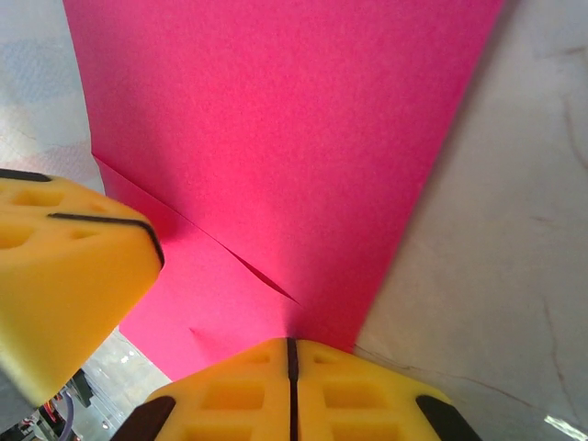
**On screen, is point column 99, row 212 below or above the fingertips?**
above

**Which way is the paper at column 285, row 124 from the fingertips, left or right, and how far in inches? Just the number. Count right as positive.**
-0.1

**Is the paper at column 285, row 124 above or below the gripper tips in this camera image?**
above

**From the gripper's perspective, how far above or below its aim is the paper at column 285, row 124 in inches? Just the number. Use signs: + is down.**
-2.4

